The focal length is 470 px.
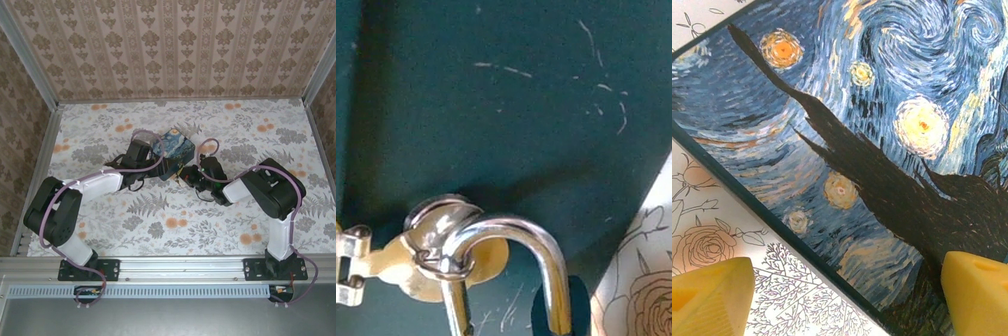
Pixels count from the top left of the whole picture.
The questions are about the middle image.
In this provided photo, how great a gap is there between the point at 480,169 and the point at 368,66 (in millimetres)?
24

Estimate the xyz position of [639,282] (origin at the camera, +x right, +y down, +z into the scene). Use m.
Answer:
(0.029, 0.025, 0.097)

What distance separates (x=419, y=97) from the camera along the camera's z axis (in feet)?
0.22

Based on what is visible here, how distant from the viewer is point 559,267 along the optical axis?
75mm

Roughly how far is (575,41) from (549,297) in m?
0.04

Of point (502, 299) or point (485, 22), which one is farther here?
point (502, 299)

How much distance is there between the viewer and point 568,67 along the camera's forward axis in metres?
0.07

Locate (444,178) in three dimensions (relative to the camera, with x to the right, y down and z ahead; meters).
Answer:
(-0.009, 0.002, 0.075)

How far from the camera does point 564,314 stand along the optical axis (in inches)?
3.07

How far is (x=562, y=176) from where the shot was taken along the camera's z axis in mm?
84

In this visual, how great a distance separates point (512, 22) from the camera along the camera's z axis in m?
0.06

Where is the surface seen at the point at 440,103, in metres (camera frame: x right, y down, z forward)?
(-0.009, -0.009, 0.067)

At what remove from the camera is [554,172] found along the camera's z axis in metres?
0.08

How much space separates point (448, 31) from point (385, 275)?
3.8cm

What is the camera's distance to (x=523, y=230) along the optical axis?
0.07 m

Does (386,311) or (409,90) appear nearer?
(409,90)

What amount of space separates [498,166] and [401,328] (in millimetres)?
38

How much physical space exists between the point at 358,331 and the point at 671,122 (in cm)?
6.9

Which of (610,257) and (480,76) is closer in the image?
(480,76)

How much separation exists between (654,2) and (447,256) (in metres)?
0.05

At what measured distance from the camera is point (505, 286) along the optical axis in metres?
0.09
